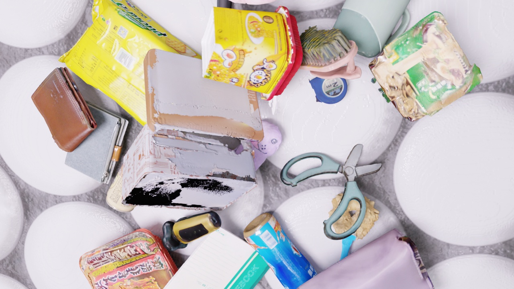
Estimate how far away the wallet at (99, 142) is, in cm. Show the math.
Opposite edges: (110, 112), (85, 174)
Actual span parallel to the image plane ≈ 12.4 cm
Span in pixels = √((110 - 85)² + (174 - 112)²) = 67 px
Focal length ≈ 370 px
Distance from the camera = focal length · actual span / span in pixels = 370 · 12.4 / 67 = 68.5 cm
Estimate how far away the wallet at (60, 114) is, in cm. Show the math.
Opposite edges: (46, 77), (82, 142)
Actual span parallel to the image plane ≈ 12.8 cm
Span in pixels = √((82 - 46)² + (142 - 77)²) = 74 px
Distance from the camera = focal length · actual span / span in pixels = 370 · 12.8 / 74 = 64.0 cm
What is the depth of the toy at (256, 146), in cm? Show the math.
Opposite edges: (268, 121), (237, 153)
Actual span parallel to the image plane ≈ 7.7 cm
Span in pixels = √((268 - 237)² + (153 - 121)²) = 45 px
Distance from the camera = focal length · actual span / span in pixels = 370 · 7.7 / 45 = 63.3 cm
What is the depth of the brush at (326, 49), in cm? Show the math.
Opposite edges: (299, 68), (360, 68)
Actual span parallel to the image plane ≈ 8.9 cm
Span in pixels = 360 - 299 = 61 px
Distance from the camera = focal length · actual span / span in pixels = 370 · 8.9 / 61 = 54.0 cm
